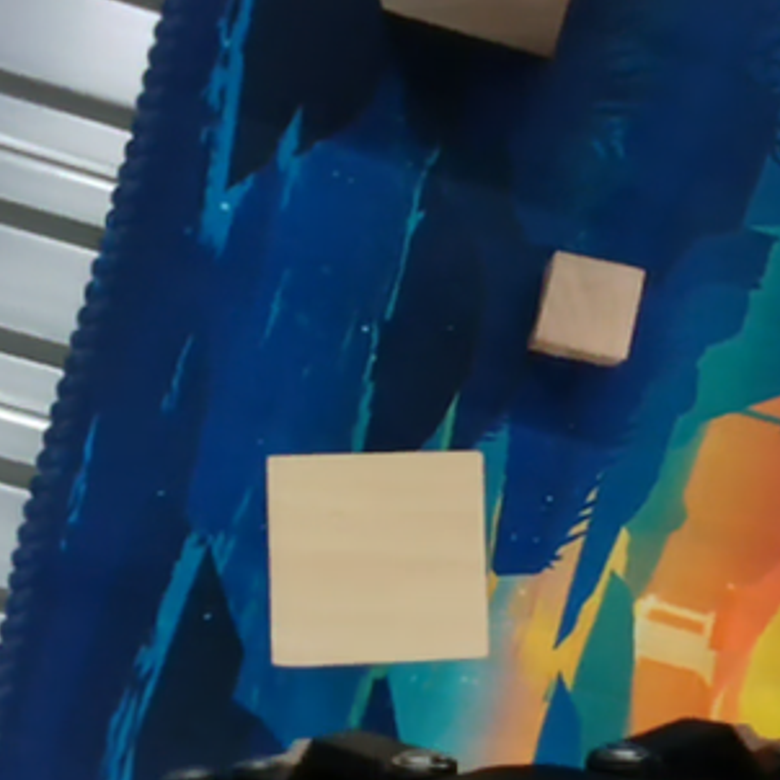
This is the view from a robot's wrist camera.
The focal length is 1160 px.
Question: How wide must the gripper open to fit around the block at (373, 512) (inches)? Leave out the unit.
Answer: 2.4

